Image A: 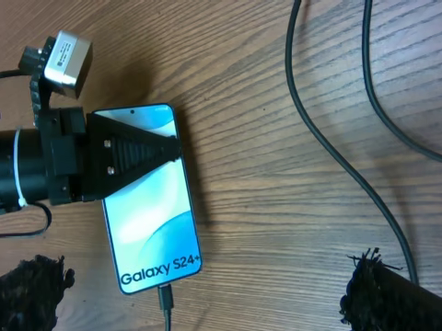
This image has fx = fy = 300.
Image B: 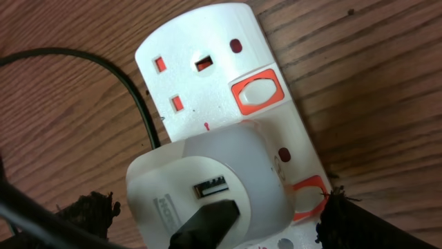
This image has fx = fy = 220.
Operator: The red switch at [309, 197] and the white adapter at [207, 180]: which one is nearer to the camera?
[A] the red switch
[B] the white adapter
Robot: B
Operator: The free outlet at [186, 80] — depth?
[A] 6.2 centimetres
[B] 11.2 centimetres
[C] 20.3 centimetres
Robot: B
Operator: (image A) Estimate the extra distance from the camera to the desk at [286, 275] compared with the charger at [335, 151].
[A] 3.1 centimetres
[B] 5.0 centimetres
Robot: B
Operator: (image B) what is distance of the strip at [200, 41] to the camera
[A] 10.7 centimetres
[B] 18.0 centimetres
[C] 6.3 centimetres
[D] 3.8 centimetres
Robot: A
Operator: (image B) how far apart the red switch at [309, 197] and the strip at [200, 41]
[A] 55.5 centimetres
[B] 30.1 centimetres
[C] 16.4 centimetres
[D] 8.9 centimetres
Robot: D
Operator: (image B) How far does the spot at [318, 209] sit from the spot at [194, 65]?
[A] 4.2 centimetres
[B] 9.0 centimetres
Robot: B
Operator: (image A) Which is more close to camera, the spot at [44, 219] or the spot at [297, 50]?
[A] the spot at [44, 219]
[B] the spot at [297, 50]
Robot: B
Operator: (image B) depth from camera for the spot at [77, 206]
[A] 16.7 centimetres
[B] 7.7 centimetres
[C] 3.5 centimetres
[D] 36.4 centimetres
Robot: B
